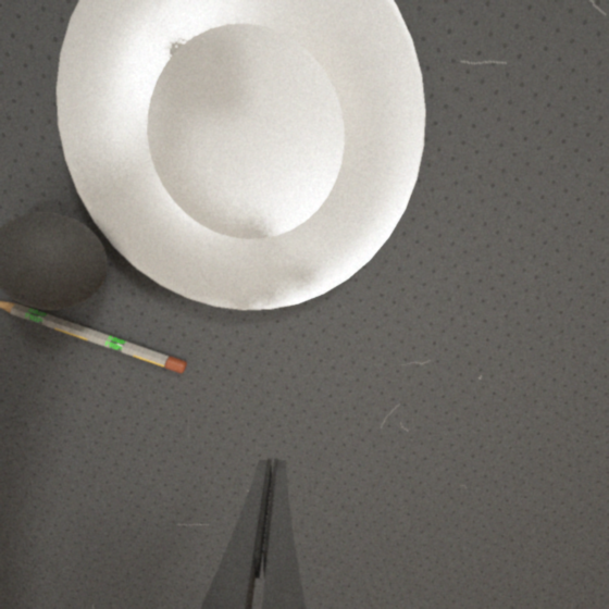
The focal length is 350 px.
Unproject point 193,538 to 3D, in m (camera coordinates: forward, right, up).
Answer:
(0.302, -0.097, -0.204)

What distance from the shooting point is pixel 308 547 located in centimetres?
30.6

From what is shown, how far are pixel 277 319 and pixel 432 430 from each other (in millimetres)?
151

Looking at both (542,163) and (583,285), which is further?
(583,285)

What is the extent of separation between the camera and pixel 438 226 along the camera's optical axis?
0.229 metres

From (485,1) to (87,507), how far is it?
1.488 feet

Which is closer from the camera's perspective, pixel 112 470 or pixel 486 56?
pixel 486 56

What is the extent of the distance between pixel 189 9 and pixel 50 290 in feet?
0.557

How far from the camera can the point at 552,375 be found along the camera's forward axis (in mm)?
261

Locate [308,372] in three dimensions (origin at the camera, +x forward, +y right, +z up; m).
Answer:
(0.258, 0.003, -0.051)

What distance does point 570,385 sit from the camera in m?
0.263

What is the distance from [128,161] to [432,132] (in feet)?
0.607

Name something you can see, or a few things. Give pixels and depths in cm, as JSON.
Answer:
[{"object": "plate", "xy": [241, 138], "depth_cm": 21.0}, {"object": "ball", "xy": [50, 261], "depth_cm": 18.2}, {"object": "pencil", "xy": [95, 336], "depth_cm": 24.0}]

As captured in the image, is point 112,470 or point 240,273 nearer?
point 240,273

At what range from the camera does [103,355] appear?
0.253 metres

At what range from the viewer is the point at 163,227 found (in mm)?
218

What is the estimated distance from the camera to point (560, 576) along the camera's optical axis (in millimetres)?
318

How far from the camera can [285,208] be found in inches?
8.71
